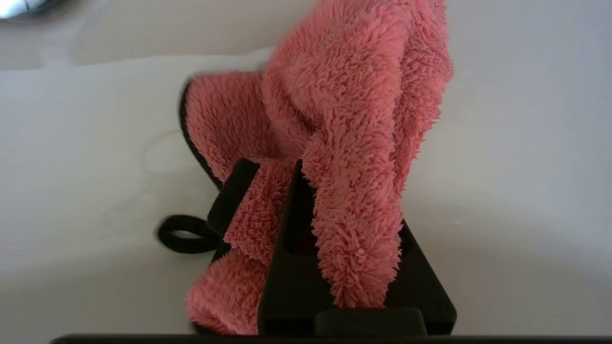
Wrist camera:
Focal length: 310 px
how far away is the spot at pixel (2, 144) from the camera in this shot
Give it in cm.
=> 15.8
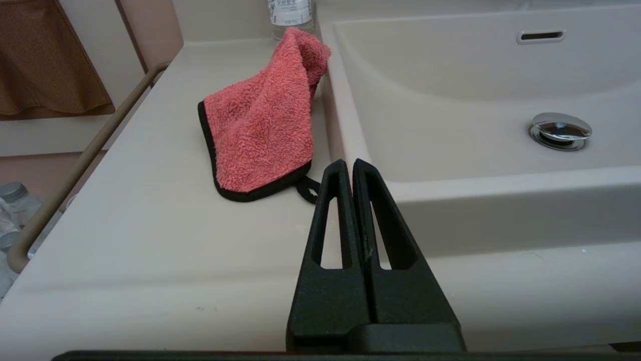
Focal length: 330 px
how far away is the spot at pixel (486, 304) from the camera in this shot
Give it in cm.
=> 19.4
